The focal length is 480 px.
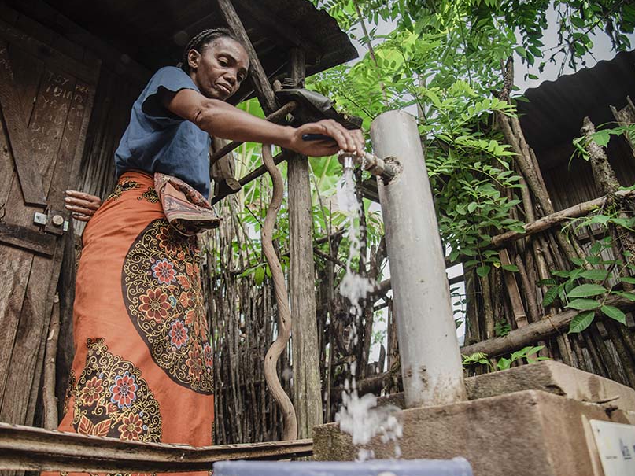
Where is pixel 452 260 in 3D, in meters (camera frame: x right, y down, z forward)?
(1.07, 0.17, 3.82)

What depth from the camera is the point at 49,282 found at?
9.96 ft

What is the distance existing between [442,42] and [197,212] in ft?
10.7

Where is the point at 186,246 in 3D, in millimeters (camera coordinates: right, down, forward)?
(-584, 38, 2149)

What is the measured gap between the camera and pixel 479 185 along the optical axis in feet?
12.4

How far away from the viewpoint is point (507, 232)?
11.4ft

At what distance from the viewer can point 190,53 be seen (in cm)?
252

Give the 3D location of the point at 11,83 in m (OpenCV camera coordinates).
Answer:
(-2.02, -1.02, 3.18)

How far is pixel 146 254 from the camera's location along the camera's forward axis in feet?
6.47

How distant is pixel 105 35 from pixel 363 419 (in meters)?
3.65

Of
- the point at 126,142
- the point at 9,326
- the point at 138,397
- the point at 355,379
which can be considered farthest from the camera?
the point at 355,379

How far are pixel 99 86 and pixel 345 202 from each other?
304 cm

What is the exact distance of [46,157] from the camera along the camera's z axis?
325 cm

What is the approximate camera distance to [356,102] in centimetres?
462

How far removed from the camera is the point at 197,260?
7.39ft

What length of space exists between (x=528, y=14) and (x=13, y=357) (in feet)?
14.5

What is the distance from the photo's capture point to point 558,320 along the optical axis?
3.05 m

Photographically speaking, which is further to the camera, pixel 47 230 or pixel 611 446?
pixel 47 230

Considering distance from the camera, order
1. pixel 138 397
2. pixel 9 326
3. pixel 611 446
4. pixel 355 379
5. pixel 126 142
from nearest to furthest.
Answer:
pixel 611 446
pixel 138 397
pixel 126 142
pixel 9 326
pixel 355 379

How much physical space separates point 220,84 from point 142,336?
128 centimetres

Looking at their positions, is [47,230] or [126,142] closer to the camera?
[126,142]

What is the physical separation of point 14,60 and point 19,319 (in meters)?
1.74

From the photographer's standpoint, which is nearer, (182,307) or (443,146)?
(182,307)
